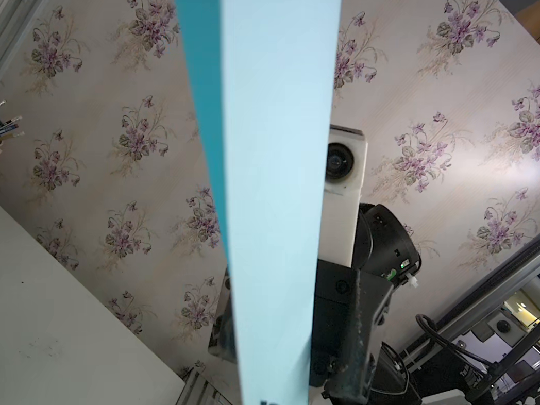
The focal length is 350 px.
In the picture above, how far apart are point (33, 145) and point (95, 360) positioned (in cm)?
46.2

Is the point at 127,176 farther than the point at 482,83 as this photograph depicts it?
Yes

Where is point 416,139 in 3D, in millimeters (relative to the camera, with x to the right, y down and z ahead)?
(285, -112, 693)

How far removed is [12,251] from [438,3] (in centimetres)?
91.4

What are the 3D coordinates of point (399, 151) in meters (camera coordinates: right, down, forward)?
(0.255, -0.091, 0.699)

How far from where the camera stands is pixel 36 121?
0.754 m

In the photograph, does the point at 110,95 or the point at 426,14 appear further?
the point at 110,95

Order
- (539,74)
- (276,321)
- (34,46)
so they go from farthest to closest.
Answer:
(34,46) → (539,74) → (276,321)

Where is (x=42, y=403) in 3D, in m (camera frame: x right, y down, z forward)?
(-0.349, 0.290, 0.507)

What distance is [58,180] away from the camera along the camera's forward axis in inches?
30.36

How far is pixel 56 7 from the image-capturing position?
71.2 cm

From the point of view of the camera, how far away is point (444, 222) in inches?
27.79

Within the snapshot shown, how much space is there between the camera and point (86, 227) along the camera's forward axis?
0.783 meters

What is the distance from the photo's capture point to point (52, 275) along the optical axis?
0.693 metres

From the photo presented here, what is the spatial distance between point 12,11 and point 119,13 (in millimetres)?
207

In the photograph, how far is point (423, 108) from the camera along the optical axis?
0.684 metres

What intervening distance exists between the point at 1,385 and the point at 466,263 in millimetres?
837

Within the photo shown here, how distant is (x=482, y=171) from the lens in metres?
0.685

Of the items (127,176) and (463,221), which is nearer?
(463,221)

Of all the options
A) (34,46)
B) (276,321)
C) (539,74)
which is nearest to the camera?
(276,321)

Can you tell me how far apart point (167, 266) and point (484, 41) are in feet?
2.483

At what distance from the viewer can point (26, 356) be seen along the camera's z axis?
0.540 m

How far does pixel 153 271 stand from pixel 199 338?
18.5cm
